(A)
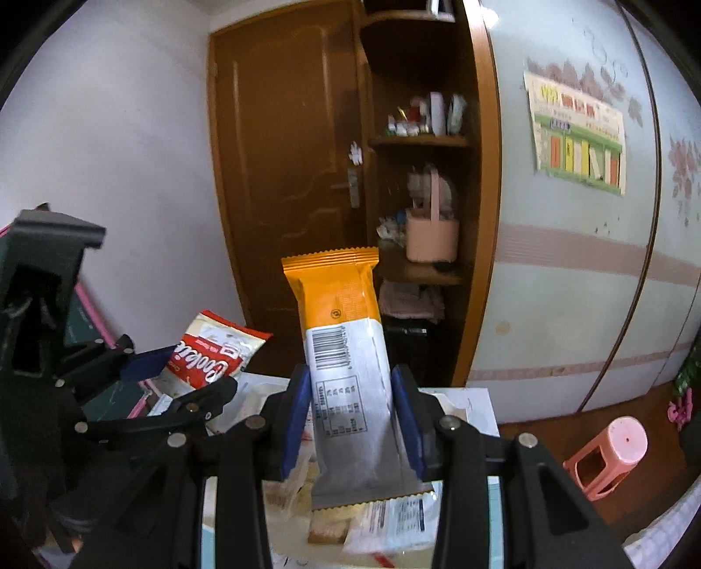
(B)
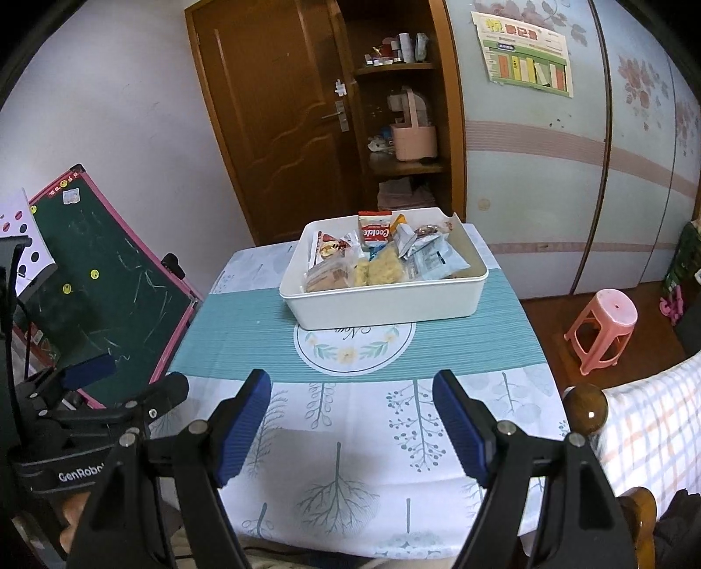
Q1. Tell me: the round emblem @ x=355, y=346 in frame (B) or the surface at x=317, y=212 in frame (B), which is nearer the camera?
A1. The round emblem @ x=355, y=346 in frame (B)

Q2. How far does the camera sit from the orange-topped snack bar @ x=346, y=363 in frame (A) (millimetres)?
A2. 113 mm

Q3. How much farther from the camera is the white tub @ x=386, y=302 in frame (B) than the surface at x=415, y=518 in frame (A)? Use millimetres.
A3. 185 mm

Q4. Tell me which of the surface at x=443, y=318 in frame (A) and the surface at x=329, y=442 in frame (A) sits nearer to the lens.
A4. The surface at x=329, y=442 in frame (A)

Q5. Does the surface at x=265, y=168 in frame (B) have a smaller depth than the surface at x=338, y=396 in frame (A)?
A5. Nope

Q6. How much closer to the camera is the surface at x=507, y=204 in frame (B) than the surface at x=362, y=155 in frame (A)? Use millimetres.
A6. 243 mm

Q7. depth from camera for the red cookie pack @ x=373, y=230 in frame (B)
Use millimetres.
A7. 550 mm

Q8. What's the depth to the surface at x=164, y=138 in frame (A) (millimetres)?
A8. 858 mm

